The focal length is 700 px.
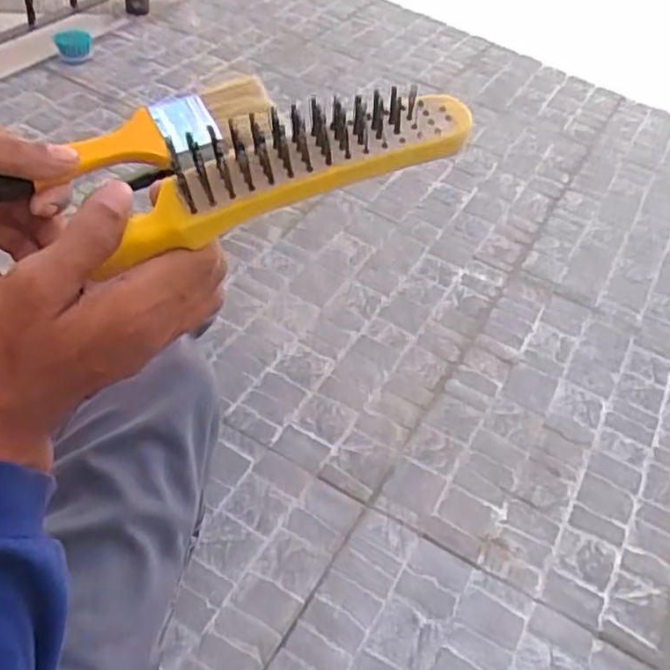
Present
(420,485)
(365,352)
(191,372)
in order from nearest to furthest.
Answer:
(191,372) < (420,485) < (365,352)

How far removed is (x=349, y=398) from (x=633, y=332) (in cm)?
40.0

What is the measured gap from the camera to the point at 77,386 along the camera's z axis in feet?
0.983

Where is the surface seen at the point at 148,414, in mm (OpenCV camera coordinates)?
(-134, 57, 498)

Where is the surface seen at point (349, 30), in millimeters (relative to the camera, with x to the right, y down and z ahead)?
(28, -634, 1483)

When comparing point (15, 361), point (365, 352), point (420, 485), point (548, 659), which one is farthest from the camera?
point (365, 352)

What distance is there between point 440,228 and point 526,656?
1.994ft

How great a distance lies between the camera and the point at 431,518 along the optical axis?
2.329 feet

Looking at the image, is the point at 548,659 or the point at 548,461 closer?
the point at 548,659

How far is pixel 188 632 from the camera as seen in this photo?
1.949 feet

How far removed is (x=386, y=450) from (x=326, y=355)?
0.148 metres

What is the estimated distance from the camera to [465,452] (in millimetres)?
770

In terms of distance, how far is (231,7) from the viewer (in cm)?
158.6

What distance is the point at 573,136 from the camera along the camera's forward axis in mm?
1271

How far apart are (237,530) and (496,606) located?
0.251 metres

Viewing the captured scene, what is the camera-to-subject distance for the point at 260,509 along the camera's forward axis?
2.239ft

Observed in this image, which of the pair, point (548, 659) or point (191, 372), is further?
point (548, 659)

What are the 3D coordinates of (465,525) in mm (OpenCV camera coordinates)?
(130, 191, 705)

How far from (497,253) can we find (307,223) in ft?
0.912

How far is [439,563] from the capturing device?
0.673 m

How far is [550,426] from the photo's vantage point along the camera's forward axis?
812 mm

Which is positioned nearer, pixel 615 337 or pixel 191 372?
pixel 191 372

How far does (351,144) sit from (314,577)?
45.2 centimetres
